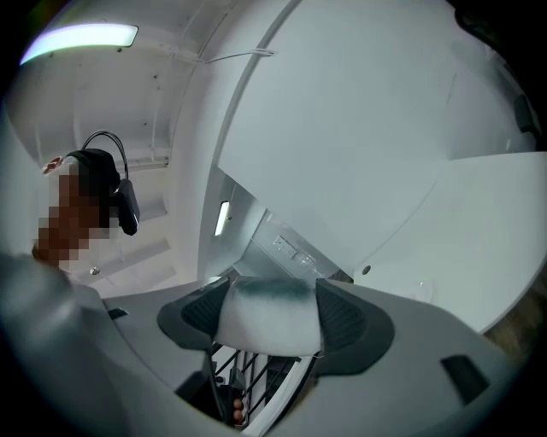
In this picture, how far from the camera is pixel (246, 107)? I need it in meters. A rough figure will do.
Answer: ~0.74 m
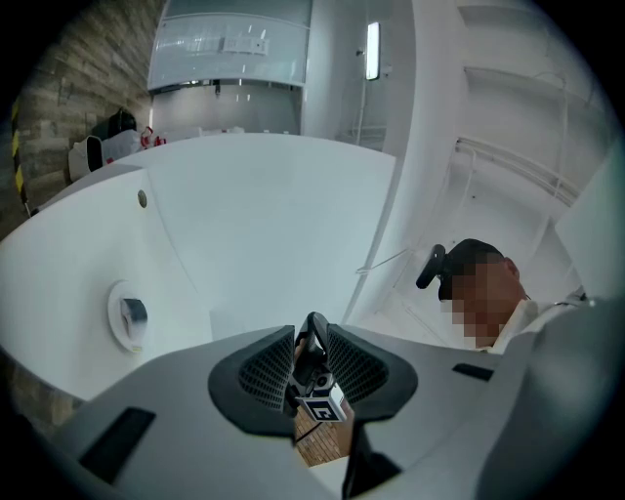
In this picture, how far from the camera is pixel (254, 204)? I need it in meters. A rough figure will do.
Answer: ~0.59 m
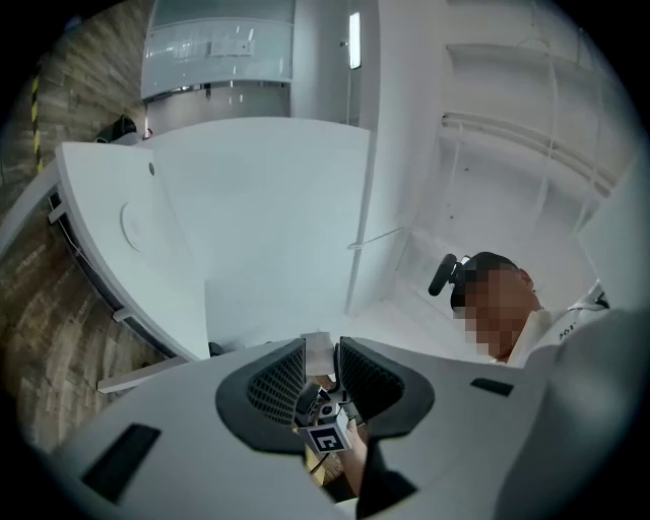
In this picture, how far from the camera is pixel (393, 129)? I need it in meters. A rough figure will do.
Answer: ~0.95 m
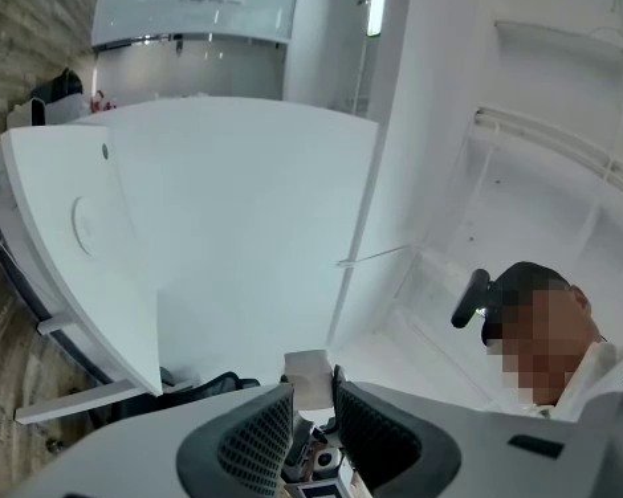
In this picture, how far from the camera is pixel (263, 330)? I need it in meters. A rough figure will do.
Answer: ~1.44 m
